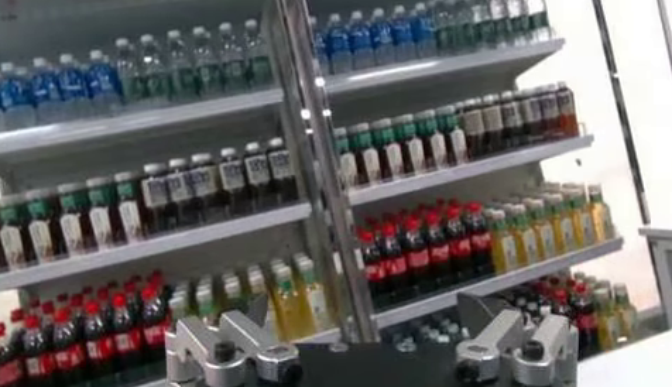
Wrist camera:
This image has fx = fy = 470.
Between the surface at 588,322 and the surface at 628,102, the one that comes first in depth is the surface at 588,322.
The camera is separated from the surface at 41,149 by 1.24 m.
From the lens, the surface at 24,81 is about 1.21 m away.
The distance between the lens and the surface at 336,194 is 1.22 m.
